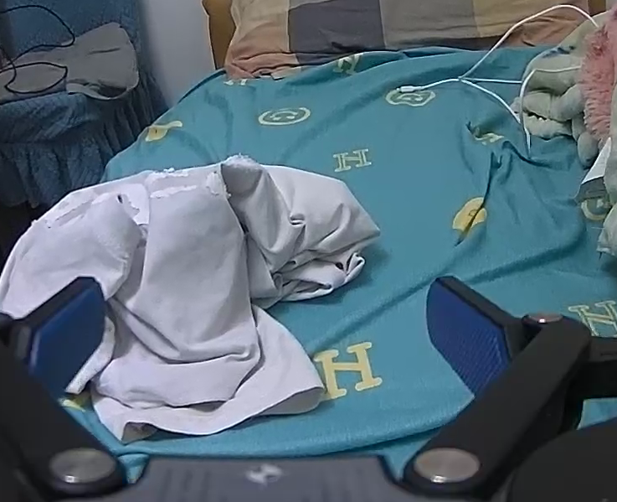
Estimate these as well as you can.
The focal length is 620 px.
Query: Give the 3D distance separating point 516,428 and point 245,209. Tell me briefly.
Result: Straight line: 15.5 inches.
Query: Tell me the distance between the camera and point 242,215. Tell me briefly.
Result: 17.9 inches or so.
Query: Compute the depth of point 245,209 in camera coordinates. Tell me briefly.
Result: Roughly 17.8 inches from the viewpoint.
Query: How far does point 116,231 lie from the point of view of this shot? Tell me briefly.
Result: About 16.4 inches.
